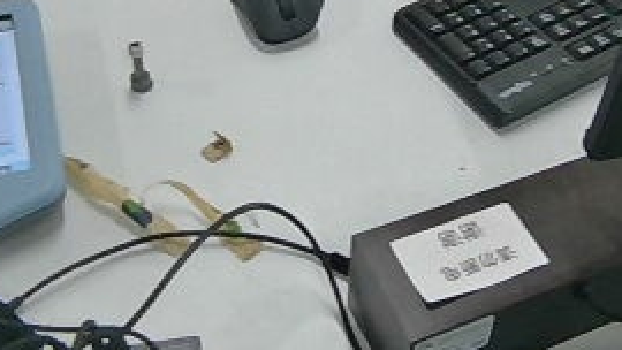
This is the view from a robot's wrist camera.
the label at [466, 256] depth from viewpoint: 617 millimeters.
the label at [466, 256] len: 78 millimeters.
